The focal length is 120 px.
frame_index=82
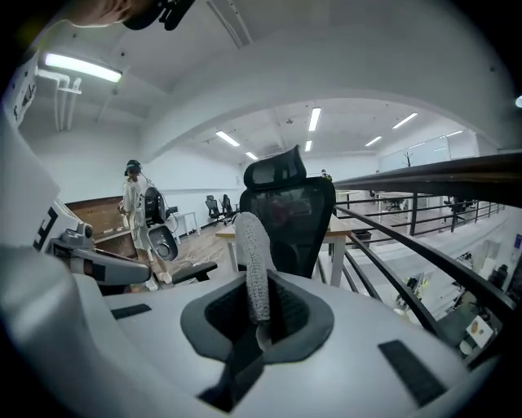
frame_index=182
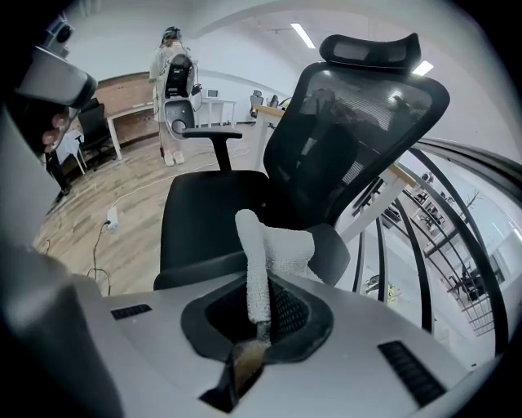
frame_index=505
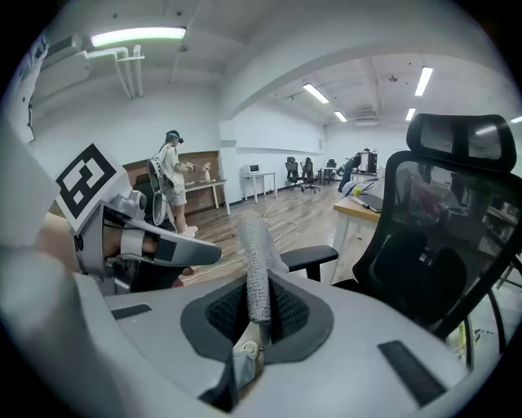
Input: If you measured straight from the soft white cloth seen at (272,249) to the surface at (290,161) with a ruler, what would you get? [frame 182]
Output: Around 39 centimeters, point to point.
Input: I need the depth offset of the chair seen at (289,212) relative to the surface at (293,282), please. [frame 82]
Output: It's 40 centimeters deeper.
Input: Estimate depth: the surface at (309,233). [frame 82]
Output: It's 40 centimeters away.
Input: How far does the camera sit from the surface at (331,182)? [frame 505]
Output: It's roughly 515 centimeters from the lens.
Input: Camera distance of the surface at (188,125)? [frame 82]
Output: It's roughly 152 centimeters from the lens.
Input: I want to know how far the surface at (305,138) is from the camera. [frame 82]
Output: It's roughly 444 centimeters from the lens.
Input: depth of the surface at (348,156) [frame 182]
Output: I'd say 26 centimeters.
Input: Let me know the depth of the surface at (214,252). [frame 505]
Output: The depth is 13 centimeters.
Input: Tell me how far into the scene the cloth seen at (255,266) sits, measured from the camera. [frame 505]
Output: Depth: 9 centimeters.
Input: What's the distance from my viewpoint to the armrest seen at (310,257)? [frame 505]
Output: About 41 centimeters from the camera.
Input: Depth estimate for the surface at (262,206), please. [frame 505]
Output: Close to 292 centimeters.
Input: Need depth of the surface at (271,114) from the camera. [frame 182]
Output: It's roughly 51 centimeters from the lens.
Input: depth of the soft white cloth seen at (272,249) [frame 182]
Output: The depth is 12 centimeters.
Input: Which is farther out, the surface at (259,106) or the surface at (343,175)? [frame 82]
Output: The surface at (343,175), it's more distant.
